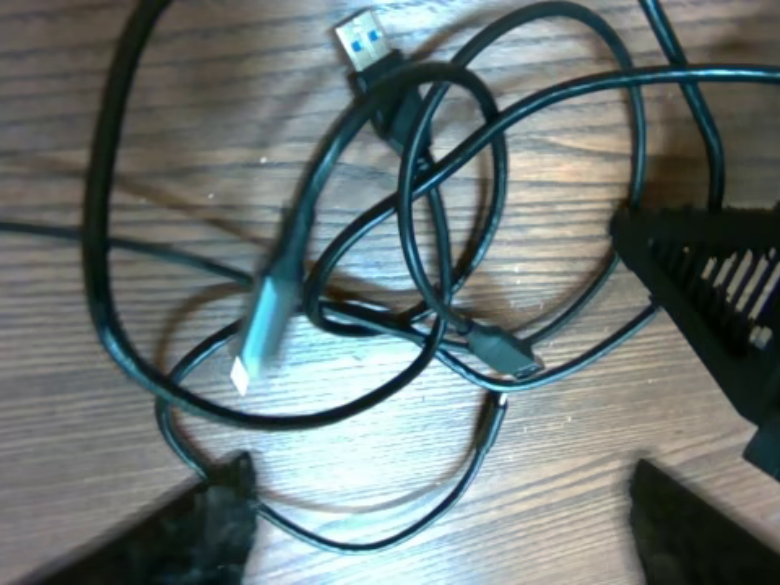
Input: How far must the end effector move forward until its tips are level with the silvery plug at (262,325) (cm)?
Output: Approximately 7.3 cm.
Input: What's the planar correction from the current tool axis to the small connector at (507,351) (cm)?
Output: In the end effector's frame, pointing the fingers straight at the small connector at (507,351) calls for a shift of 2.2 cm to the right and 3.3 cm down.
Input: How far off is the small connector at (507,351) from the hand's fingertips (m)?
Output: 0.103 m from the fingertips.
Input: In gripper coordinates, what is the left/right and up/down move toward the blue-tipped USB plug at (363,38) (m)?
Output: Go 0.023 m to the left and 0.072 m up.
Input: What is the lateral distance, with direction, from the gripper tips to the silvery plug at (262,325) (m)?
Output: I'd say 0.058 m to the left.
